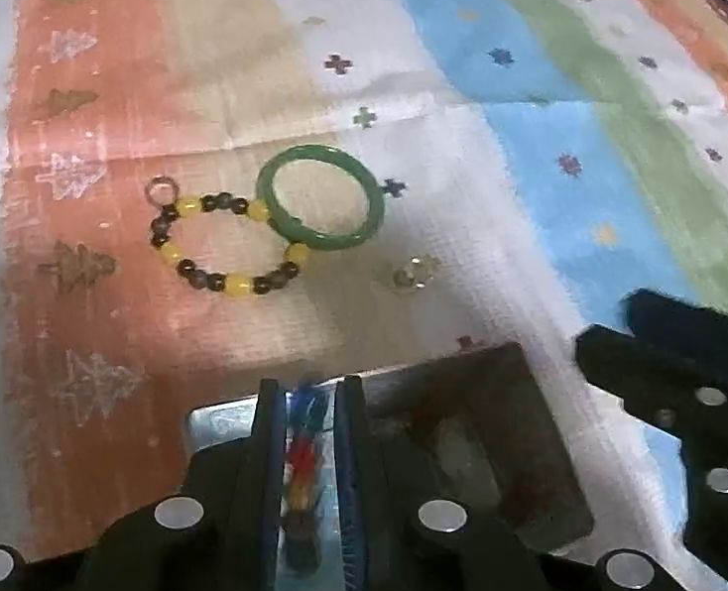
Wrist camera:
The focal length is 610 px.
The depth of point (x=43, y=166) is 31.8 cm.
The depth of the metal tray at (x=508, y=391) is 25.1 cm.
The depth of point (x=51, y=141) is 32.7 cm.
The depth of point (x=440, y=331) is 32.6 cm.
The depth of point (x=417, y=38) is 45.2 cm.
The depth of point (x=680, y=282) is 38.7 cm.
